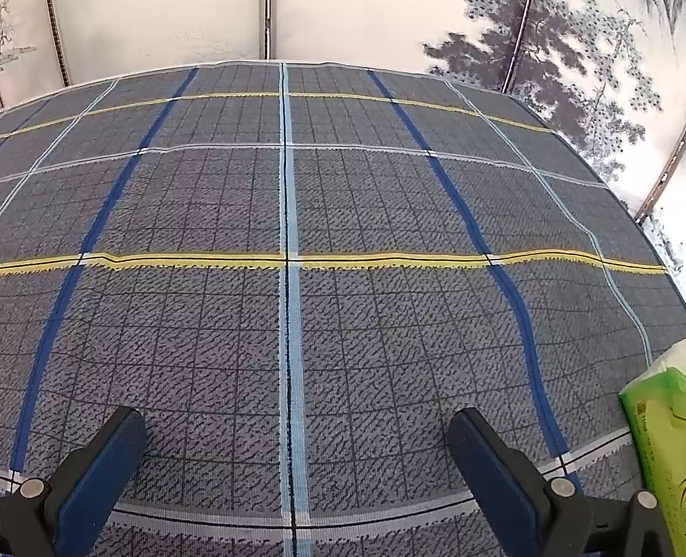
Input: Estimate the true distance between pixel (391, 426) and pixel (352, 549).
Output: 4.4 cm
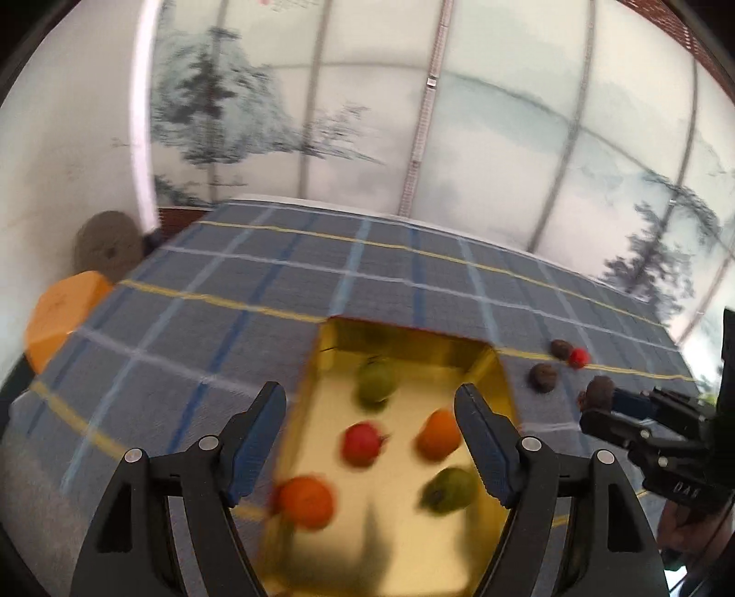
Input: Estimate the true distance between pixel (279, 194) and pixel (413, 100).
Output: 71.1 cm
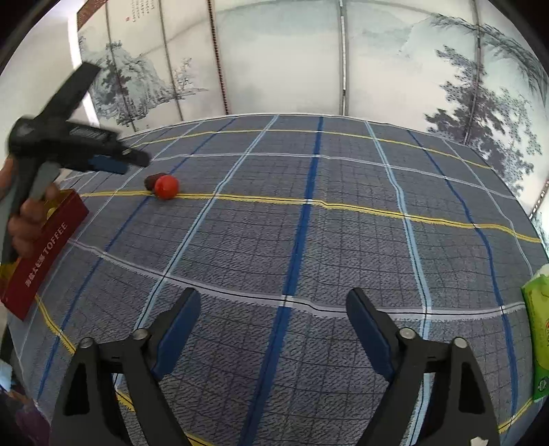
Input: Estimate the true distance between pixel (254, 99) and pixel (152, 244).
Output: 78.7 cm
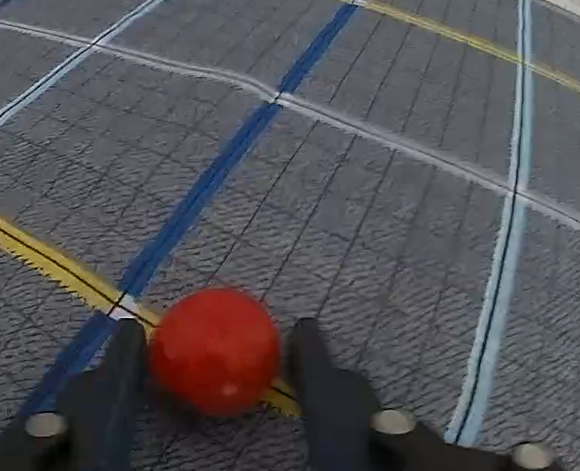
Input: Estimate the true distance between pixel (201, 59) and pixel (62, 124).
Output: 7.1 cm
